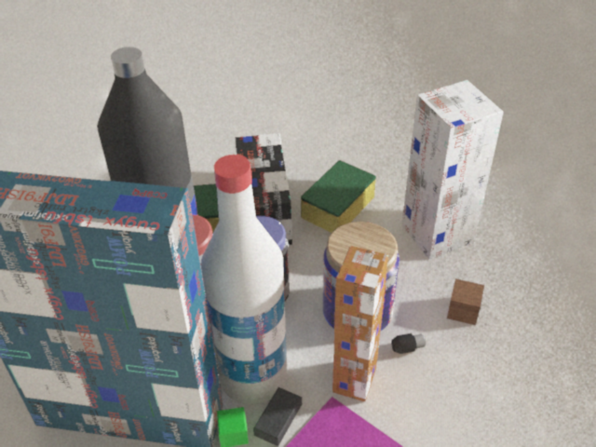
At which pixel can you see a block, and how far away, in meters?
[277, 416], 0.751 meters

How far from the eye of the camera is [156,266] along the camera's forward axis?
551 mm

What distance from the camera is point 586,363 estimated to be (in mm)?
812

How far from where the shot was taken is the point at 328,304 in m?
0.826

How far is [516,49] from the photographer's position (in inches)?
50.26

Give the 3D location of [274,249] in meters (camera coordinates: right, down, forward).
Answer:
(-0.022, 0.023, 0.665)

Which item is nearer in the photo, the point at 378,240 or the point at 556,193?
the point at 378,240

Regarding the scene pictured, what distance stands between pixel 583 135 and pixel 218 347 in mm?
682

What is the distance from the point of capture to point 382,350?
2.717 ft

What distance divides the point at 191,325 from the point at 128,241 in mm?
112

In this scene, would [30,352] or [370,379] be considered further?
[370,379]

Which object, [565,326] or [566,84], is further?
[566,84]

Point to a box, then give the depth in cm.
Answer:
(358, 321), 69.0 cm

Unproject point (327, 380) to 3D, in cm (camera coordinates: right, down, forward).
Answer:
(3.2, 17.2, 80.1)

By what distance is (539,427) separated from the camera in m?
0.756

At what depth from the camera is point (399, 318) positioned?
0.860 meters

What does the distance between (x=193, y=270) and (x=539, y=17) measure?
3.336 ft

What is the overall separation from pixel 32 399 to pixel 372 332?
0.346 meters

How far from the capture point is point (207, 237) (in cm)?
76.2
